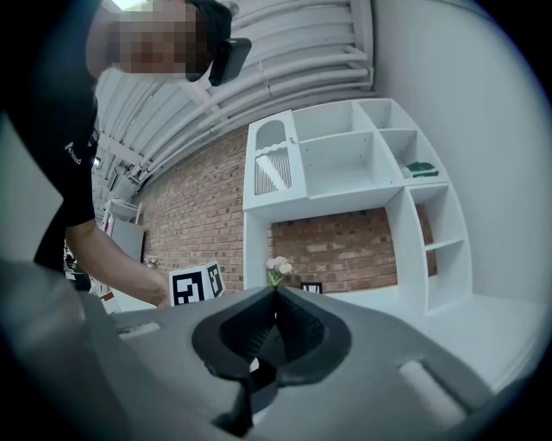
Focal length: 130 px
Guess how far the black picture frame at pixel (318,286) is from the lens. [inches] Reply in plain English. The camera sees the black picture frame at pixel (318,286) at a depth of 24 inches.
